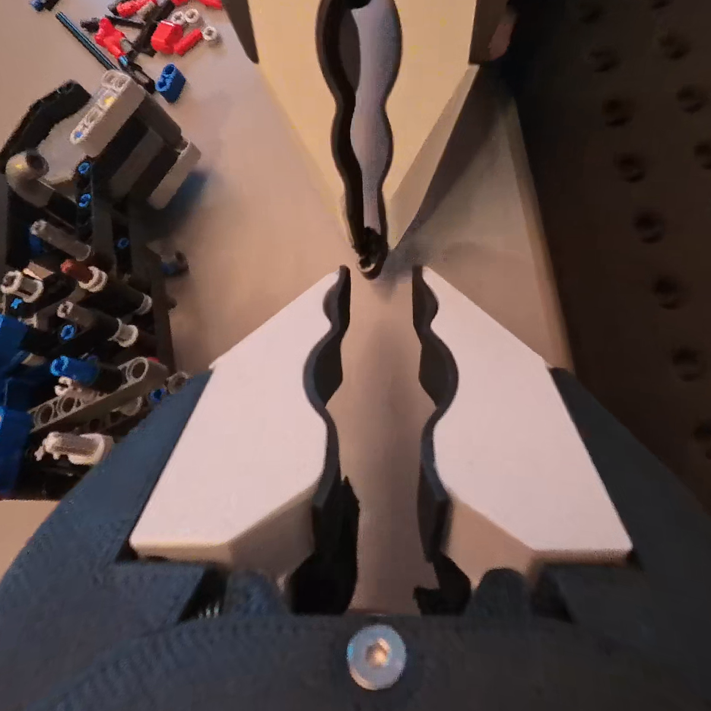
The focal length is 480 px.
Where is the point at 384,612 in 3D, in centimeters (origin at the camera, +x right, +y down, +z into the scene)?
(1.1, 8.4, 16.3)

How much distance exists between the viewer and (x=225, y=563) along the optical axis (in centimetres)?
6.5

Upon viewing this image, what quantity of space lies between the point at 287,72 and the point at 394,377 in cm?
10.4

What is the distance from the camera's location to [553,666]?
0.049 m

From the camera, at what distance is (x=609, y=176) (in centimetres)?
14.8

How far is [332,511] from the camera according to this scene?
0.076m

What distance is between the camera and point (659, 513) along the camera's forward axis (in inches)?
2.62

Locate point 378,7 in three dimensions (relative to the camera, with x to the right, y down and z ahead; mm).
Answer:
(11, -159, 206)

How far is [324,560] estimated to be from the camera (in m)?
0.168

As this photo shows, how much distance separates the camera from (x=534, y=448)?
0.077 m

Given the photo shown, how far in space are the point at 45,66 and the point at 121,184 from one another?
13.2 centimetres

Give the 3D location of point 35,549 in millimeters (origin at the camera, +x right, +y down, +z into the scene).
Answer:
(-42, 25, 68)

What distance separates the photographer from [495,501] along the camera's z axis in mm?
69

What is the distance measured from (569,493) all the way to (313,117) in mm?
121

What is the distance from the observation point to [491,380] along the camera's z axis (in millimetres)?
90
